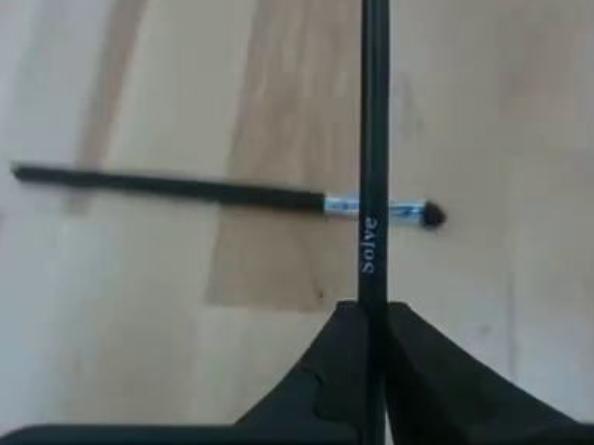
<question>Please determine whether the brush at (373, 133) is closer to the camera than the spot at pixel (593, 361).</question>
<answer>yes</answer>
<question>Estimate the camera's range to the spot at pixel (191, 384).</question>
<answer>Around 14.3 cm.</answer>
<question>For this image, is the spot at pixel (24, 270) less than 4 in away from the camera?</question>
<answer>no</answer>
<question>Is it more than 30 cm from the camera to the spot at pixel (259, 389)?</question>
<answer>no</answer>
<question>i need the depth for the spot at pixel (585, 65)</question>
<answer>Roughly 17.2 cm from the viewpoint.</answer>
